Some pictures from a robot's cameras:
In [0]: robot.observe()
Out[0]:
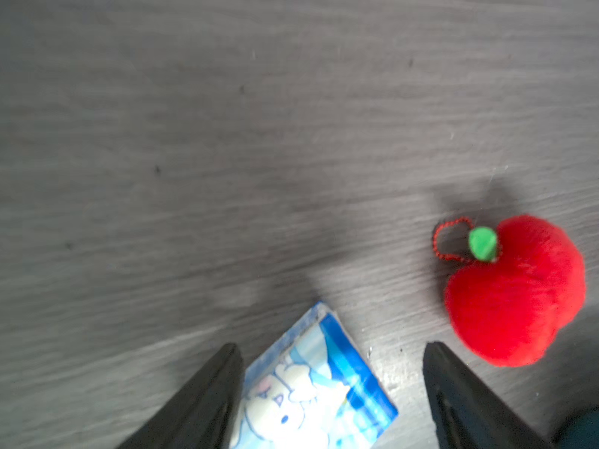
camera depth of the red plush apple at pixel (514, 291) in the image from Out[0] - 106 mm.
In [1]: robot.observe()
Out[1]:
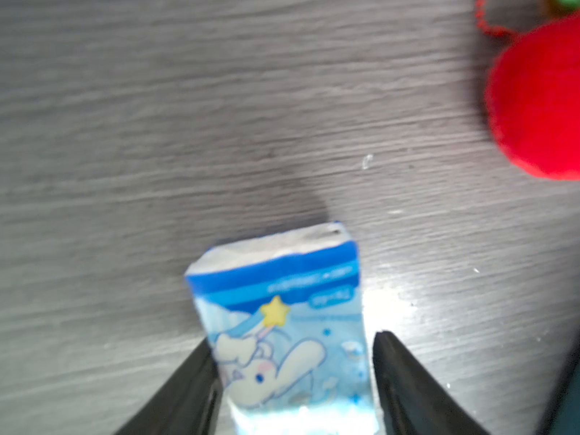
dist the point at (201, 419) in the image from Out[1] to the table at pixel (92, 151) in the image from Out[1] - 89 mm.
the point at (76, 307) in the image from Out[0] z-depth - 107 mm.
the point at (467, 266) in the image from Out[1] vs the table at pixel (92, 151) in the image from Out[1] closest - The table at pixel (92, 151) in the image from Out[1].
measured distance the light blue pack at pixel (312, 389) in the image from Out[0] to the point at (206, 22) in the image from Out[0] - 145 mm.
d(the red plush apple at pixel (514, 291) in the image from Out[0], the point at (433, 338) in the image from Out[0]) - 50 mm.
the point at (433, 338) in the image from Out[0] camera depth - 136 mm.
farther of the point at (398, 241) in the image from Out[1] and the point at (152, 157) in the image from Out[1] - The point at (398, 241) in the image from Out[1].
